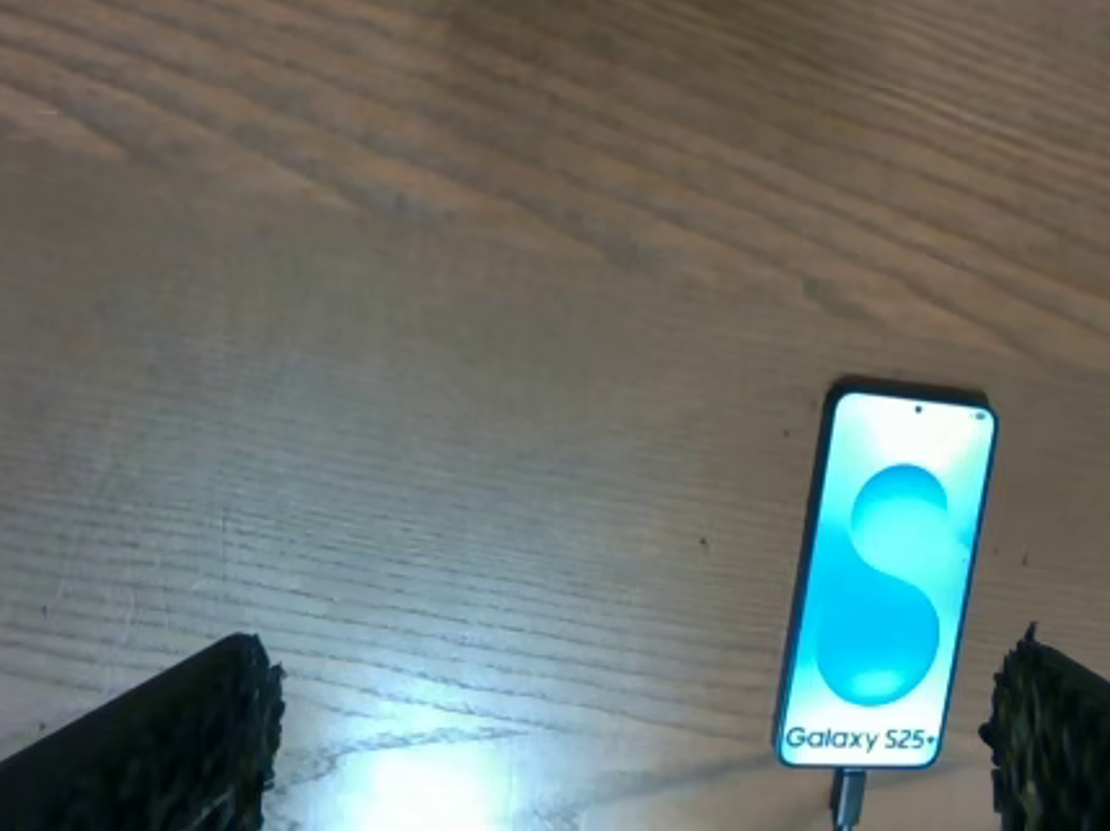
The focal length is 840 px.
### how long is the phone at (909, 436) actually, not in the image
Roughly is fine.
16cm

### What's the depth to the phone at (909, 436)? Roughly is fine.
34cm

